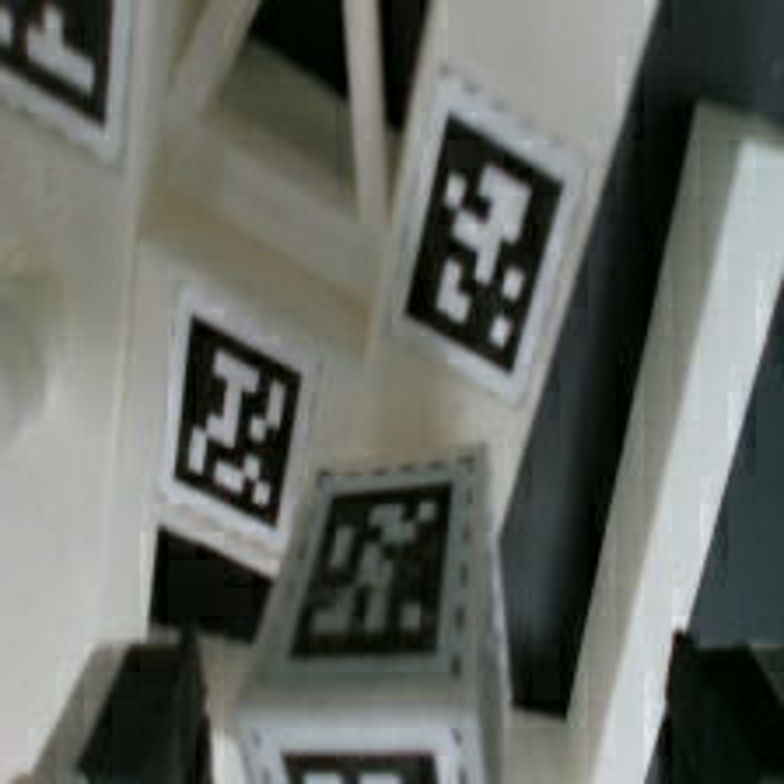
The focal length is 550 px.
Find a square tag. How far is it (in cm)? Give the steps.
Location: (484, 236)
Opposite edges: (409, 218), (561, 258)
Size in the image = sqrt((561 - 409)**2 + (258 - 218)**2) = 157 px
Physical size ~ 2.7 cm
Distance = focal length * physical size / size in the image = 550 * 2.7 / 157 = 9.5 cm
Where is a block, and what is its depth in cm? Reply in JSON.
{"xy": [379, 659], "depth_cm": 7.5}
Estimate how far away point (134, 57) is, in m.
0.093
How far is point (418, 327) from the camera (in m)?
0.103
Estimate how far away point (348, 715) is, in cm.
7.3
